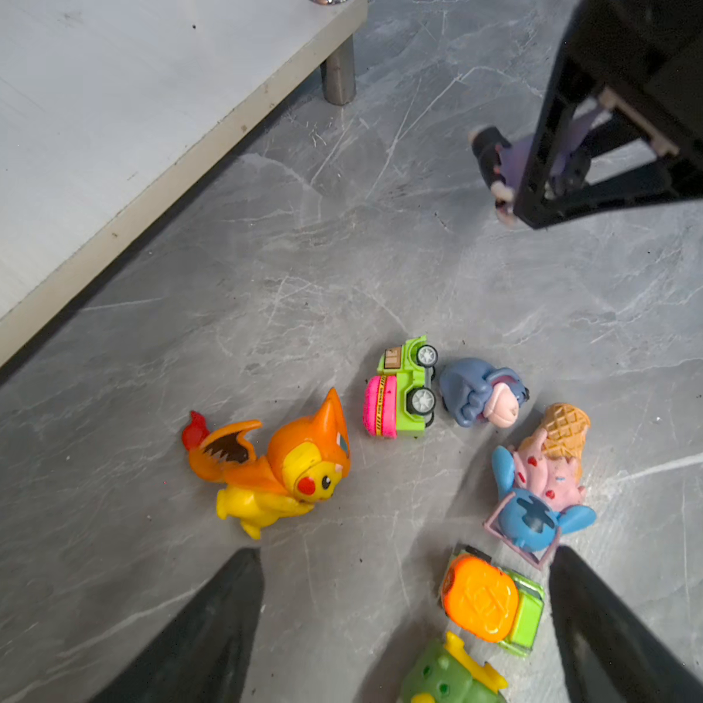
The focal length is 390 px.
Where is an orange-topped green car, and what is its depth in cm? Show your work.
Position in the image: (492, 601)
Endpoints: (445, 575), (537, 627)
Size in the image = √((537 - 445)² + (627 - 575)²) = 106 px
True size ≈ 4.4 cm
Distance = focal length · true size / size in the image = 390 · 4.4 / 106 = 16.2 cm
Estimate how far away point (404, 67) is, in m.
0.315
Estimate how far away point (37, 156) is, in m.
0.182
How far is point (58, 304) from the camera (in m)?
0.171
